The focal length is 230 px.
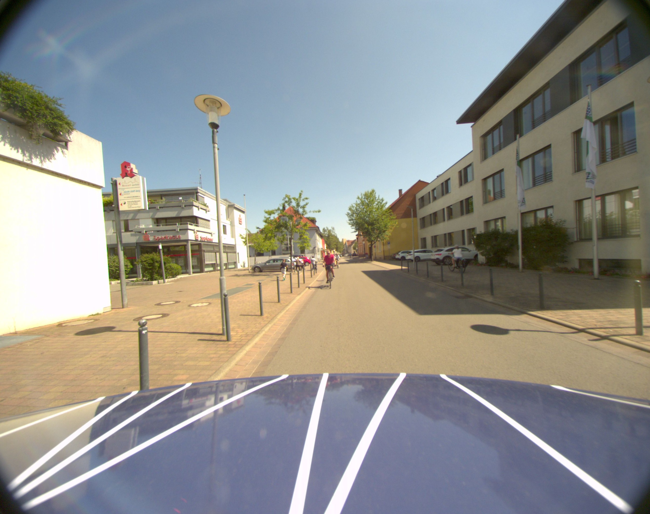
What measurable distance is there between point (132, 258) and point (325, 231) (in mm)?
35208

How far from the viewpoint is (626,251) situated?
9.10 metres

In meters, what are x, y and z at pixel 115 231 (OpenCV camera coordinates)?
(-6.82, -0.92, 7.39)

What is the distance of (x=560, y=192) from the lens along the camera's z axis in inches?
459

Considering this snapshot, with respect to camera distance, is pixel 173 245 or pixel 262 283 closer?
pixel 262 283

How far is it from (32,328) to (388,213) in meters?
39.6

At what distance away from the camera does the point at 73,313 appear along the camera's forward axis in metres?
6.20

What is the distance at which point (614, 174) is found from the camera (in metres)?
9.33

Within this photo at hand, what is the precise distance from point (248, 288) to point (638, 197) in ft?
56.0

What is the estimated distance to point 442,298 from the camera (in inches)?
325

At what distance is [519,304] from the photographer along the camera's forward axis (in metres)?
6.65

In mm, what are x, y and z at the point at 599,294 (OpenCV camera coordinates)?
(8414, 1064, 7038)

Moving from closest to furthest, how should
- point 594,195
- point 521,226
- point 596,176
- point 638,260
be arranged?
point 594,195
point 638,260
point 596,176
point 521,226

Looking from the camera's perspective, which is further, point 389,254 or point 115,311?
point 389,254

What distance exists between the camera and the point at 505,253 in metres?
14.3

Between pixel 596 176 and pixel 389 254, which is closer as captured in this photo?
pixel 596 176

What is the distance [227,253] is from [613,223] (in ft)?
107

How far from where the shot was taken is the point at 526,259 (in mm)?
12040

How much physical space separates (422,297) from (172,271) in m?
20.1

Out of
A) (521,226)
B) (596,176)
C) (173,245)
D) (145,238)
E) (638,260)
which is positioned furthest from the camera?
(173,245)

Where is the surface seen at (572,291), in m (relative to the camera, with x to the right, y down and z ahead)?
(8.30, 1.07, 7.70)

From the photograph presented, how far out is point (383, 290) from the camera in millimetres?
10340

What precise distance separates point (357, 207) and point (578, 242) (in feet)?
88.9
